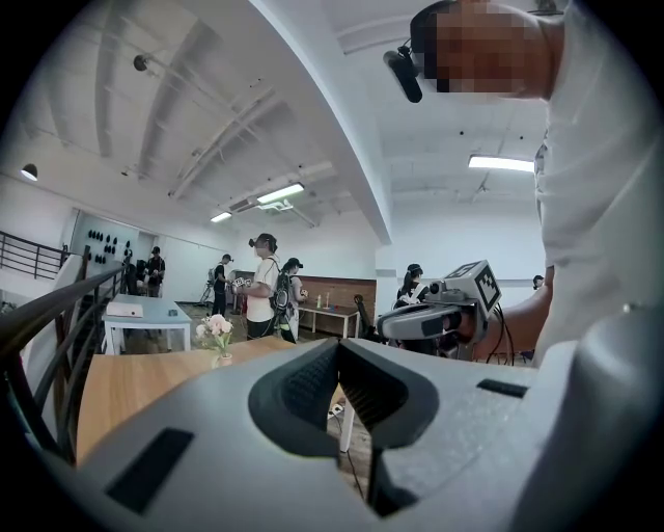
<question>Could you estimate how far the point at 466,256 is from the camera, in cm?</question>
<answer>The camera is 254.3 centimetres from the point at 466,256.</answer>
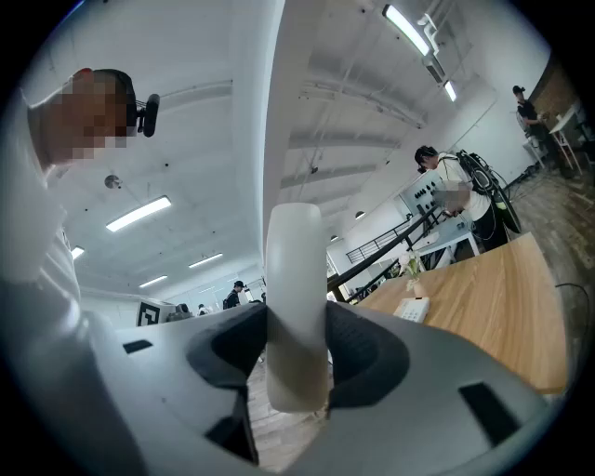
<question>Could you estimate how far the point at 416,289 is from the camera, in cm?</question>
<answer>The camera is 56.7 centimetres from the point at 416,289.</answer>
